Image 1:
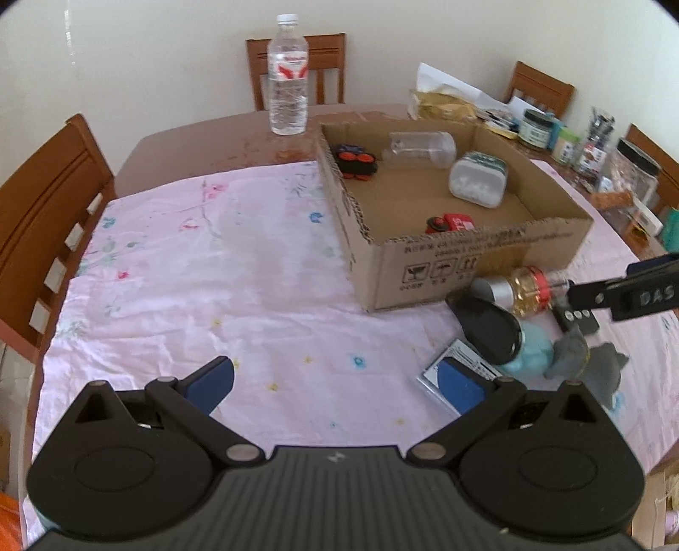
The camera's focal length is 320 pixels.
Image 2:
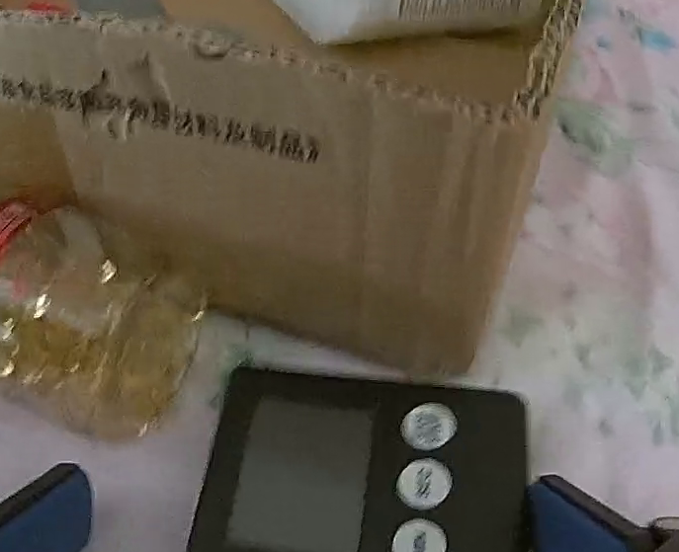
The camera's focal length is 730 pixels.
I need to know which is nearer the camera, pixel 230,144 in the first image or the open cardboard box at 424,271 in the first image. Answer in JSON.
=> {"value": "open cardboard box at 424,271 in the first image"}
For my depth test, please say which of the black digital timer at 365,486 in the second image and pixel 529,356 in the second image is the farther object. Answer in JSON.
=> {"value": "pixel 529,356 in the second image"}
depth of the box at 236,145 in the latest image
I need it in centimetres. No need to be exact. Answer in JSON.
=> {"value_cm": 14}
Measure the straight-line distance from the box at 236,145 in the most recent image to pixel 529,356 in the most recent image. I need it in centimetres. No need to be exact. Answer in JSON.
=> {"value_cm": 9}
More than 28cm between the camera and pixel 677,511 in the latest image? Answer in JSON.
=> {"value": false}
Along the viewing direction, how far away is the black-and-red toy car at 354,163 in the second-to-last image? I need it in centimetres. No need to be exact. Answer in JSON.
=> {"value_cm": 35}
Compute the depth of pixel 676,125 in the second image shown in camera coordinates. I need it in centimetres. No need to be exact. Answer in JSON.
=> {"value_cm": 25}
